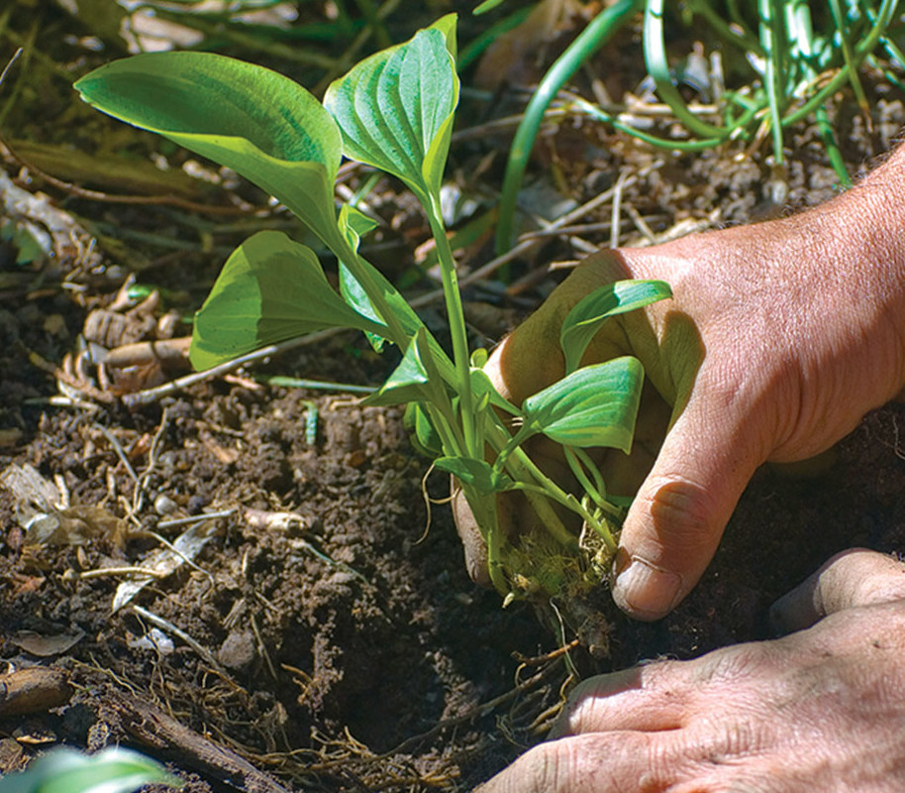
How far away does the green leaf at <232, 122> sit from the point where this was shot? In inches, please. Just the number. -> 15.1
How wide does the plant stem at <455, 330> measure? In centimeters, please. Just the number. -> 0.4
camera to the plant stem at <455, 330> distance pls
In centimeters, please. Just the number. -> 42.7
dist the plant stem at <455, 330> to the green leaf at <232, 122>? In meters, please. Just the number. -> 0.096
